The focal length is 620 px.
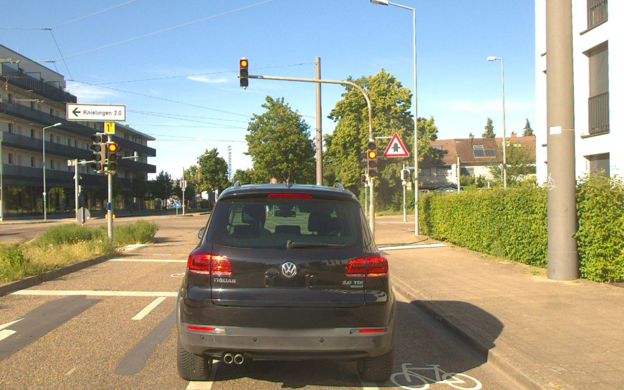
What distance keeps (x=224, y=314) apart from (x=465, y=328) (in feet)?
11.6

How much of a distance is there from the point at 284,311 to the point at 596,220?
25.5 feet

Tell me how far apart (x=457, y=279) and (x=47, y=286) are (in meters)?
7.31

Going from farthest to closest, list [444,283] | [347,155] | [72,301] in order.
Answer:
[347,155] > [444,283] > [72,301]

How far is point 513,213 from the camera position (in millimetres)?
14088

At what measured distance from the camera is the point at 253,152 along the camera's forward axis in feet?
220

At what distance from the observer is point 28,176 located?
65.3 metres

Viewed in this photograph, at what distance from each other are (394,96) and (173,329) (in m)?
44.3

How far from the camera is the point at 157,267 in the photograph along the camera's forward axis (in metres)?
13.9

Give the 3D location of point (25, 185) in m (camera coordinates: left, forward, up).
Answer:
(28.61, 61.10, 0.94)

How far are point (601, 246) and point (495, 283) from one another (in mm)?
1907

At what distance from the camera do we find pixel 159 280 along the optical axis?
11860mm

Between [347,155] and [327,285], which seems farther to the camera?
[347,155]

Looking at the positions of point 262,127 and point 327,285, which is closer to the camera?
point 327,285

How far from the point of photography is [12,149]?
6000 centimetres

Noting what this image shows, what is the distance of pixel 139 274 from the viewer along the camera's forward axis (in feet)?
41.7

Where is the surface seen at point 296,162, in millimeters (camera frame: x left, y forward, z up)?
(1737, 67574, 3396)

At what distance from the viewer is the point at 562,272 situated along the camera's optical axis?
426 inches

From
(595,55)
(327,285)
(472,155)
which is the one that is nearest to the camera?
(327,285)

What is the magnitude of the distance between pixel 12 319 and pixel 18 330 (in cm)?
71

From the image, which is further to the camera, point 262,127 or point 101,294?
point 262,127

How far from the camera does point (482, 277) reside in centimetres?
1147

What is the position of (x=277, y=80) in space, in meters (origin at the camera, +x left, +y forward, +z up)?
(1.09, 19.68, 3.49)
